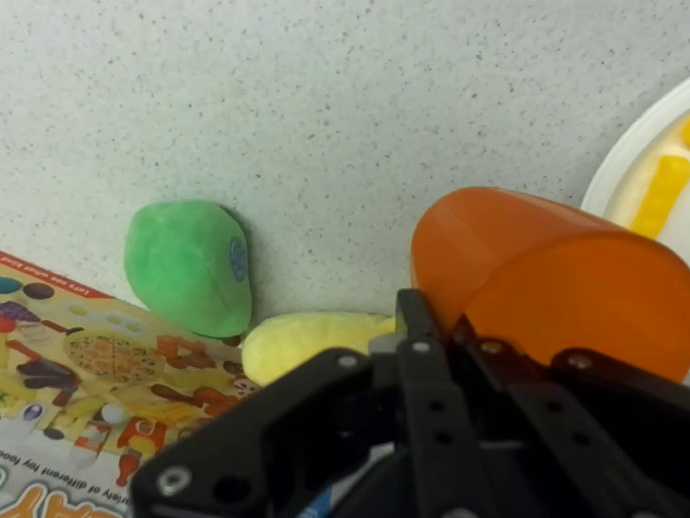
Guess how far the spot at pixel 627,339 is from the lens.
About 0.171 metres.

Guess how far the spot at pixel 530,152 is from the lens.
About 0.267 metres.

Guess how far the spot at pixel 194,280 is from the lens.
About 0.253 metres.

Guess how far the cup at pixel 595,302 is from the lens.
About 0.176 metres.

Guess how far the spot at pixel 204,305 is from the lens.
About 0.266 metres.

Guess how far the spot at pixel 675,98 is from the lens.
About 0.236 metres.

